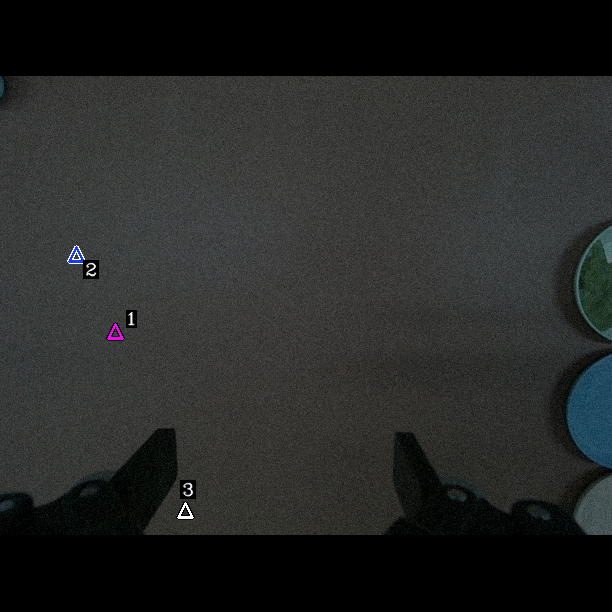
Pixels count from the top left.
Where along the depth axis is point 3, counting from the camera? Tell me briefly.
The depth of point 3 is 62.1 cm.
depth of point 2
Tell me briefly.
Point 2 has a depth from the camera of 59.0 cm.
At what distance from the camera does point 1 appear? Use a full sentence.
The distance between the camera and point 1 comes out to 60.0 cm.
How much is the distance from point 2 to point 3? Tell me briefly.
Going straight from point 2 to point 3 covers 46.1 cm.
